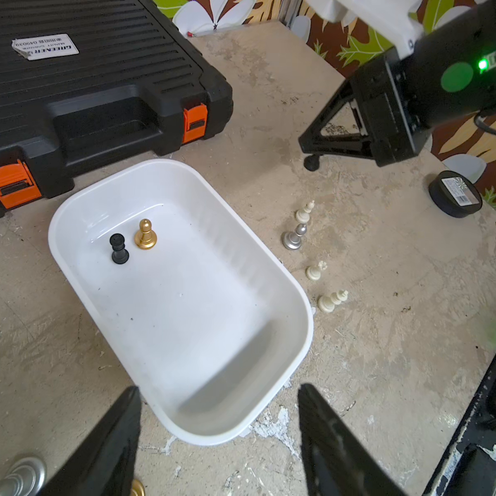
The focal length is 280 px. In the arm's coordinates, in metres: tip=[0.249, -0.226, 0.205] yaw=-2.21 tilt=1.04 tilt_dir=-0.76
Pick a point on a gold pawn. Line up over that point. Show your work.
Gold pawn: at (144, 236)
Spot straight below the gripper: (181, 418)
Error right in the image ~ -0.055 m
Error up in the image ~ 0.166 m
Image right, in the arm's axes = (cos(yaw), sin(yaw)) = (cos(-2.21), sin(-2.21)) = (-0.597, -0.803)
Image up, in the arm's axes = (-sin(yaw), cos(yaw)) = (0.803, -0.597)
Move = error right * image right + error up * image up = -0.055 * (-0.597, -0.803) + 0.166 * (0.803, -0.597) = (0.166, -0.055) m
Target = tip + move = (0.249, -0.226) + (0.166, -0.055) = (0.415, -0.281) m
Length of the move = sqrt(0.166**2 + (-0.055)**2) = 0.175 m
Already lined up (within 0.02 m)? 0.175 >= 0.02, so no
